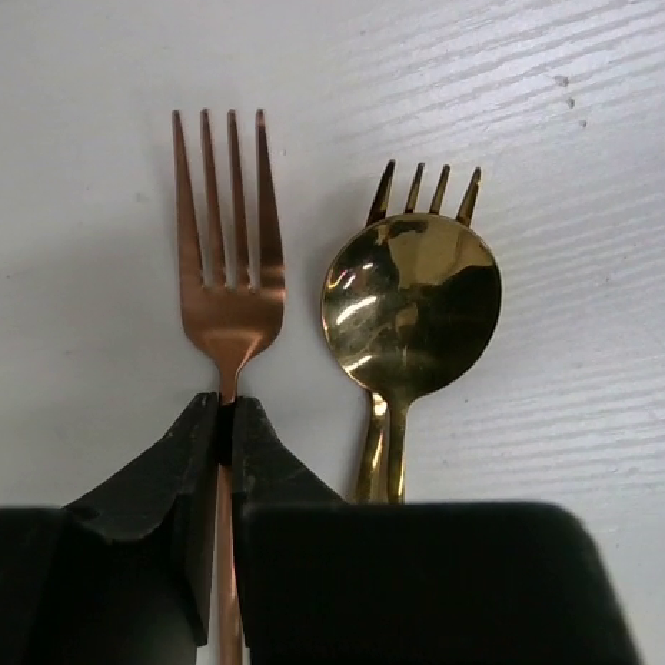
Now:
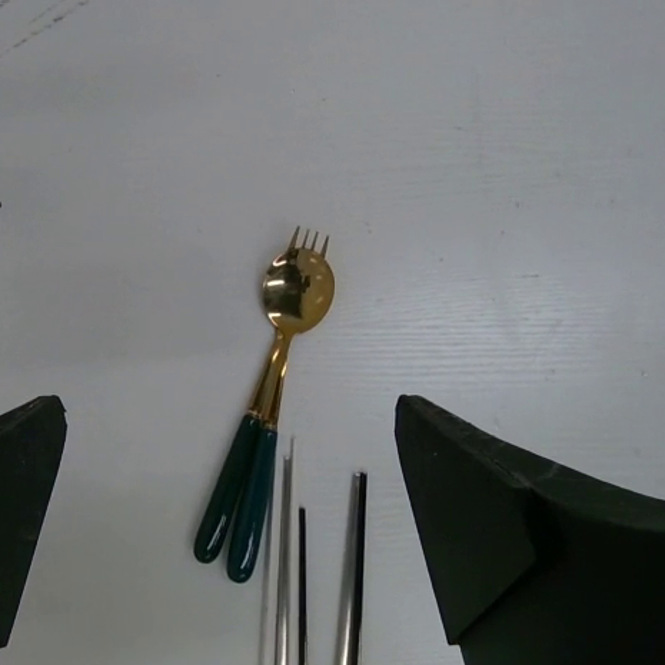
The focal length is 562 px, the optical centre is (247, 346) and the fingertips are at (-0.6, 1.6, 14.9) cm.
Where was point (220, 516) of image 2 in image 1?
out of view
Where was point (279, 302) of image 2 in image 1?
[368, 336]
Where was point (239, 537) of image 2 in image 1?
out of view
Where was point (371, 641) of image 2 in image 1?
out of view
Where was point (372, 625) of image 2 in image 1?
out of view
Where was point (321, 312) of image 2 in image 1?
[466, 350]
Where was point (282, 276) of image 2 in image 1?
[366, 288]
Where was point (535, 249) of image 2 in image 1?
out of view
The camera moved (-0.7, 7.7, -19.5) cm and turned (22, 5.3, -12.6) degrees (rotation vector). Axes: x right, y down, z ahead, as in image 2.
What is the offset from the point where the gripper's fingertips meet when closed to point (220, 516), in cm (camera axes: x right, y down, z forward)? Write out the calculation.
Match in image 1: out of view, so can't triangulate
Depth by eye ≈ 30.2 cm
Right of the camera = (x − centre x) × depth ÷ focal length = (220 − 247) × 30.2 ÷ 562 = -1.5 cm
Down from the camera = (y − centre y) × depth ÷ focal length = (516 − 346) × 30.2 ÷ 562 = 9.1 cm
From the fingertips = (right, down, depth) − fingertips = (-1.5, 9.1, 30.2) − (-0.6, 1.6, 14.9) = (-0.9, 7.5, 15.3) cm
Between the fingers? no
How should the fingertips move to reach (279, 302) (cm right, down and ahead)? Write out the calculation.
Match in image 1: (368, 336)
Lens distortion: small
Without the rotation = (368, 336) rotated by (-22, -5.3, 12.6) degrees = (296, 582)
Shift in y = 582 − 302 = 280 px
Pixels from centre = 582 − 346 = 236 px
Depth = (focal length × move down − pixels from centre × move ahead) ÷ shift = (562 × 7.7 − 236 × (-19.5)) ÷ 280 = (4327.4 − (-4602)) ÷ 280 = 8929.4 ÷ 280 = 31.9 cm
Right of the camera = (x − centre x) × depth ÷ focal length = (279 − 247) × 31.9 ÷ 562 = 1.8 cm
Down from the camera = (y − centre y) × depth ÷ focal length = (302 − 346) × 31.9 ÷ 562 = -2.5 cm
From the fingertips = (right, down, depth) − fingertips = (1.8, -2.5, 31.9) − (-0.6, 1.6, 14.9) = (2.4, -4.1, 17.0) cm
Between the fingers? no
